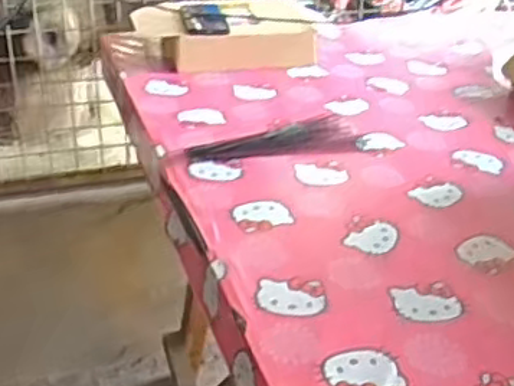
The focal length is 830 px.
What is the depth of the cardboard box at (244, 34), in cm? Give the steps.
Edge pixels: (132, 31), (318, 25)
True span ≈ 36.8 cm
Apparent span = √((318 - 132)² + (31 - 25)²) = 186 px
Distance from the camera = focal length × true span / apparent span = 830 × 36.8 / 186 = 164.2 cm
